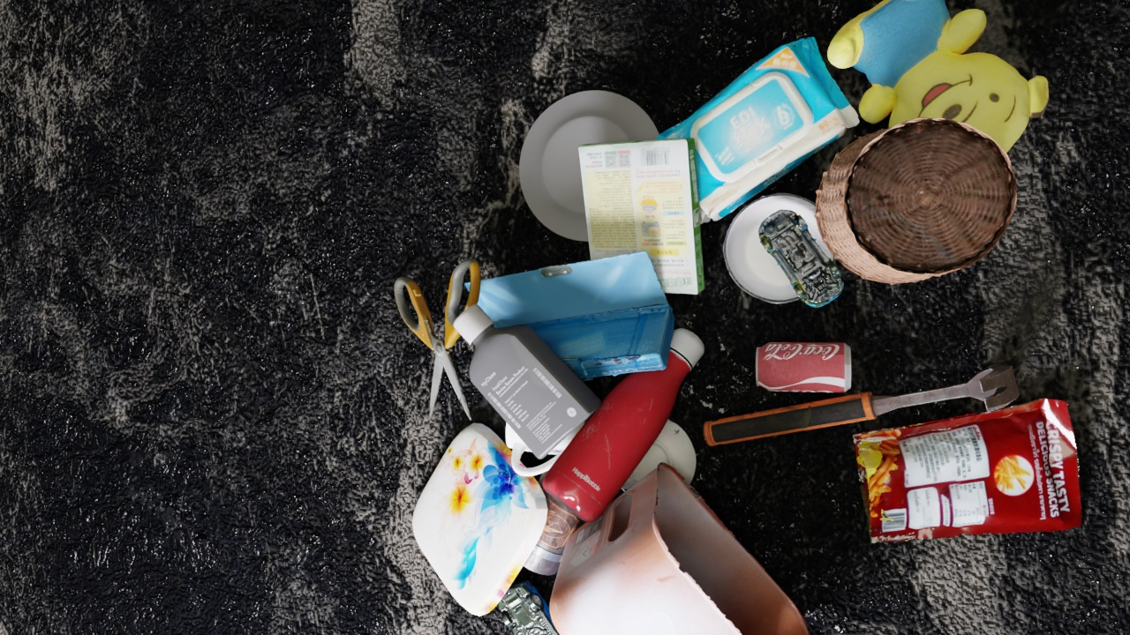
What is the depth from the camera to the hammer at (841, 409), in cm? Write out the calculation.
Opposite edges: (706, 443), (1017, 383)
Physical span across the line of sight ≈ 32.8 cm
Span in pixels = sqrt((1017 - 706)^2 + (443 - 383)^2) = 317 px
Focal length ≈ 810 px
Depth = focal length * physical span / span in pixels = 810 * 32.8 / 317 = 83.8 cm
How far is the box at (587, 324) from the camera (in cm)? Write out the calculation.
Opposite edges: (493, 326), (666, 299)
Physical span across the line of sight ≈ 19.5 cm
Span in pixels = sqrt((666 - 493)^2 + (326 - 299)^2) = 175 px
Depth = focal length * physical span / span in pixels = 810 * 19.5 / 175 = 90.3 cm
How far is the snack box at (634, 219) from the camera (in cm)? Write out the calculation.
Opposite edges: (666, 140), (667, 293)
Physical span across the line of sight ≈ 17.0 cm
Span in pixels = sqrt((667 - 666)^2 + (293 - 140)^2) = 153 px
Depth = focal length * physical span / span in pixels = 810 * 17.0 / 153 = 90.0 cm
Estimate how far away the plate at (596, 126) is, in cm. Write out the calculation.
Opposite edges: (626, 97), (541, 223)
Physical span across the line of sight ≈ 18.0 cm
Span in pixels = sqrt((626 - 541)^2 + (223 - 97)^2) = 152 px
Depth = focal length * physical span / span in pixels = 810 * 18.0 / 152 = 95.9 cm
